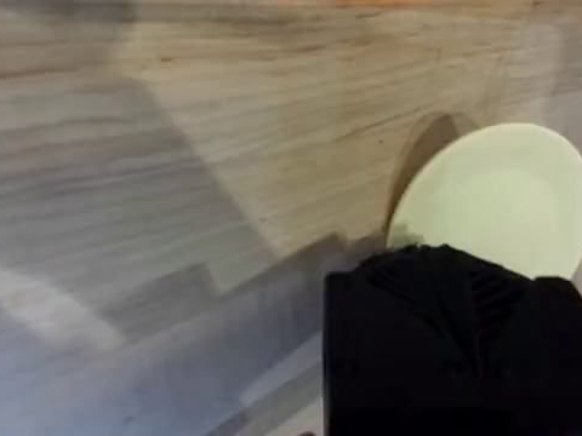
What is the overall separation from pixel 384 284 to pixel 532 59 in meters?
0.193

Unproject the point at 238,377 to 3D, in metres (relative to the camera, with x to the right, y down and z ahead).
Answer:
(-0.019, 0.056, 0.157)

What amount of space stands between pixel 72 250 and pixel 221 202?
0.043 meters

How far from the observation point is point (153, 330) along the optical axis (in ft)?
0.428

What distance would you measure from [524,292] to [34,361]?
0.152 m

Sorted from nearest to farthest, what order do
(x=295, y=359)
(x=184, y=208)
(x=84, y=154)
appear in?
(x=84, y=154) < (x=184, y=208) < (x=295, y=359)

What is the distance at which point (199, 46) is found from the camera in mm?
122

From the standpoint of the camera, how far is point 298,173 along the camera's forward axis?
0.155m

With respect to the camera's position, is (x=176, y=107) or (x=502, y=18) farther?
(x=502, y=18)

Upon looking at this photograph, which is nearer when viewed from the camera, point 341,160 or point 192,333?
point 192,333

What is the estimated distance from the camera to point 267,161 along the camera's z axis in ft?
0.476

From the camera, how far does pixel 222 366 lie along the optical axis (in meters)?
0.151

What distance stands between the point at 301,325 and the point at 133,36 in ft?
0.377

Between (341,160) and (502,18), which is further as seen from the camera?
(502,18)

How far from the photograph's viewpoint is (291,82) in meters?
0.145

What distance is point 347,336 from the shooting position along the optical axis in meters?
0.138

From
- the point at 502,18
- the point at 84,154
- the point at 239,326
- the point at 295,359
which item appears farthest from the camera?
the point at 502,18

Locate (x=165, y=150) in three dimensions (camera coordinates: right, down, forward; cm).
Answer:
(-3.4, -1.8, 12.2)

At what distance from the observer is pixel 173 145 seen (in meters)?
0.123

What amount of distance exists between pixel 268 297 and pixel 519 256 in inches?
5.17

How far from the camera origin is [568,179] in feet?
0.666

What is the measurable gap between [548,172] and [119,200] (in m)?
0.185

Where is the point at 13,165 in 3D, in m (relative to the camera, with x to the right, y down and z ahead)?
(-0.060, -0.011, 0.100)
